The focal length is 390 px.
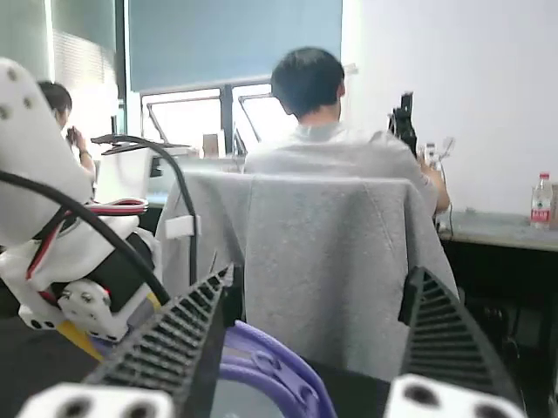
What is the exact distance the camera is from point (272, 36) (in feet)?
7.445

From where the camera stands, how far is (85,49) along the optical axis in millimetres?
2712

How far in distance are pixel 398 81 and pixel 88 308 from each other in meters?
1.980

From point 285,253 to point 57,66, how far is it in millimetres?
2656

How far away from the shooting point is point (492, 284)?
5.055ft

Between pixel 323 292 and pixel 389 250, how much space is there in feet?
0.363

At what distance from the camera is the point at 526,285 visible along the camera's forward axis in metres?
1.483

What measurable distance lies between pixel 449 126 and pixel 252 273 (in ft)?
5.117

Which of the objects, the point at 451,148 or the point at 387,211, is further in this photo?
the point at 451,148

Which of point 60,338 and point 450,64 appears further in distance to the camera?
point 450,64

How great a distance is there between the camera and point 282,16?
222.6 centimetres

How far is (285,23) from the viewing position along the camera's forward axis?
7.285ft

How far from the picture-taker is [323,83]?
82.7 centimetres

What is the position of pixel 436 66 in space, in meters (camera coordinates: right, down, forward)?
(0.748, -0.636, 1.834)

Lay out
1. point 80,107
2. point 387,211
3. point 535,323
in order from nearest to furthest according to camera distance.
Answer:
point 387,211 → point 535,323 → point 80,107

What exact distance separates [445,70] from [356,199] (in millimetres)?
1566

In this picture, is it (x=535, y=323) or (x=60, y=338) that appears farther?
(x=535, y=323)

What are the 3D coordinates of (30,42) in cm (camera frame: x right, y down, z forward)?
(-152.4, -101.2, 246.7)

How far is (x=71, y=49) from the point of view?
264.4cm

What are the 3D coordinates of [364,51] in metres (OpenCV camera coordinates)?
(0.456, -0.770, 2.001)

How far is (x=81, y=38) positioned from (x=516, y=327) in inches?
117.25

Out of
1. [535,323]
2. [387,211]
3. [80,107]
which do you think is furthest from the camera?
[80,107]

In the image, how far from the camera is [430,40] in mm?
1836
